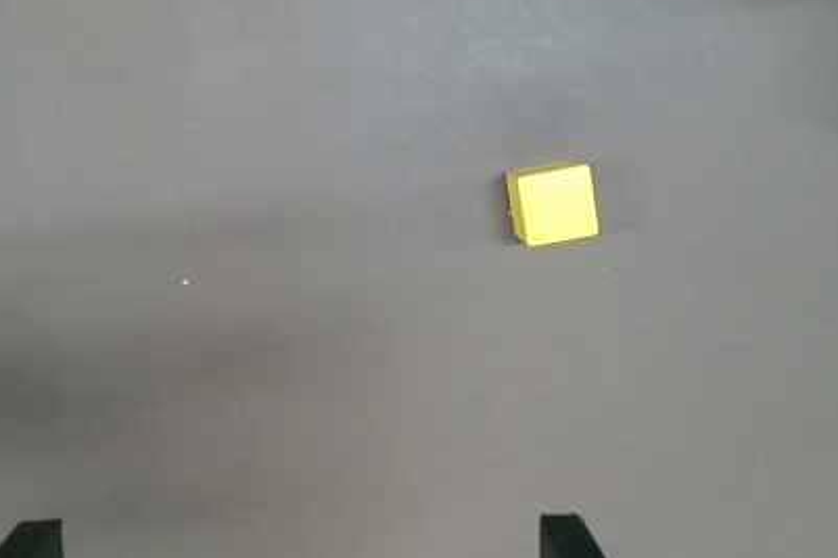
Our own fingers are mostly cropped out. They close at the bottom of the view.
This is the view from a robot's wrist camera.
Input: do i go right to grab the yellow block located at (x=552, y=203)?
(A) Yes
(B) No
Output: A
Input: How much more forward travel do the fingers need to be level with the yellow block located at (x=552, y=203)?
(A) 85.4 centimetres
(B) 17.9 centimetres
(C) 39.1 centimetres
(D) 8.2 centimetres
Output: C
